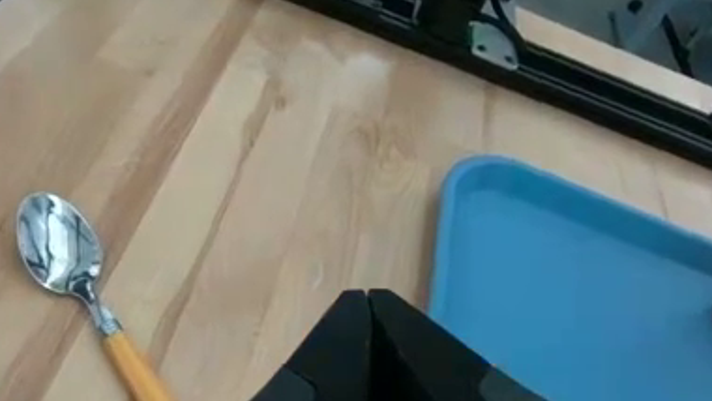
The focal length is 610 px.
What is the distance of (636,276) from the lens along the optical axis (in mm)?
492

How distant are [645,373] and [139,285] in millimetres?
340

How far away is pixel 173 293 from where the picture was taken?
34.7cm

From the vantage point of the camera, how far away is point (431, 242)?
447 millimetres

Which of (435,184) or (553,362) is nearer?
(553,362)

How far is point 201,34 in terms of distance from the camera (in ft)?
1.69

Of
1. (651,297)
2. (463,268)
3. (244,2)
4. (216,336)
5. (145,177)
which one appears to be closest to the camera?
(216,336)

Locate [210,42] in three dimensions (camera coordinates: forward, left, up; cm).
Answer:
(51.3, 12.5, 13.5)

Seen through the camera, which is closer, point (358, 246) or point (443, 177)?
point (358, 246)

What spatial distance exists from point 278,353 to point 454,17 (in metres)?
0.38

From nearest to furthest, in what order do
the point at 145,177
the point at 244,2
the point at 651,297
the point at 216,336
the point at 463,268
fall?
the point at 216,336 → the point at 145,177 → the point at 463,268 → the point at 651,297 → the point at 244,2

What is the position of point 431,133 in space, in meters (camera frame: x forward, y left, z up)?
(0.531, -0.064, 0.057)

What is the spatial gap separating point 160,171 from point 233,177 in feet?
0.17

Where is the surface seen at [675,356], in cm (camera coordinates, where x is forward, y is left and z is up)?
(44.8, -22.5, -11.1)

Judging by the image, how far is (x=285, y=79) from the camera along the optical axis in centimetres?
51.4

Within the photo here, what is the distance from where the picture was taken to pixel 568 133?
0.60 metres

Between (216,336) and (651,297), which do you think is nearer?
(216,336)

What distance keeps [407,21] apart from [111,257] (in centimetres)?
38.5

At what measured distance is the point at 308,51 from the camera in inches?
21.70

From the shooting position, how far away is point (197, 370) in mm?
323

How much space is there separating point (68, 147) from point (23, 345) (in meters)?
0.15

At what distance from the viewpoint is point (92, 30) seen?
0.47m

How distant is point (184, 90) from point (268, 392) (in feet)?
1.41
